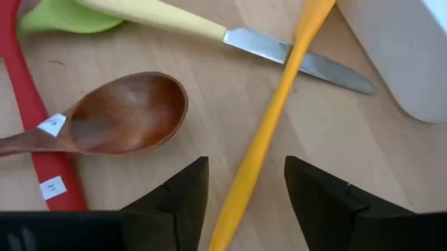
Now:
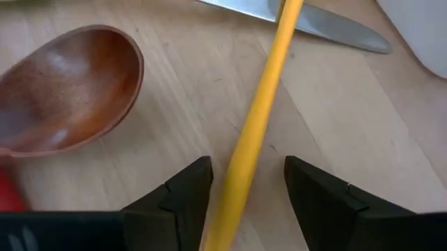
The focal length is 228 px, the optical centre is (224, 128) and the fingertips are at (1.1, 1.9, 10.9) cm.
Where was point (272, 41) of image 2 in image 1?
[280, 77]
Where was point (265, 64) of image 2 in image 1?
[273, 94]
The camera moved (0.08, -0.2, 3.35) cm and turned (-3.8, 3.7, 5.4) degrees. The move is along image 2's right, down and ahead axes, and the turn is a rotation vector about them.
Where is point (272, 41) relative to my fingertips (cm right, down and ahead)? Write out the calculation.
In image 1: (280, 77)
Lens distortion: small
Corrected for the turn = (280, 77) rotated by (3.8, -3.7, -5.4) degrees = (260, 57)
Disparity in y = 57 − 41 = 16 px
Pixels from centre = 57 − 128 = -71 px
Depth = (focal length × move down − pixels from centre × move ahead) ÷ disparity = (228 × (-0.2) − (-71) × 3.35) ÷ 16 = (-45.6 − (-237.85)) ÷ 16 = 192.25 ÷ 16 = 12.0 cm
Right of the camera = (x − centre x) × depth ÷ focal length = (272 − 224) × 12.0 ÷ 228 = 2.5 cm
Down from the camera = (y − centre y) × depth ÷ focal length = (41 − 128) × 12.0 ÷ 228 = -4.6 cm
From the fingertips = (right, down, depth) − fingertips = (2.5, -4.6, 12.0) − (1.1, 1.9, 10.9) = (1.4, -6.5, 1.1) cm
Between the fingers? no
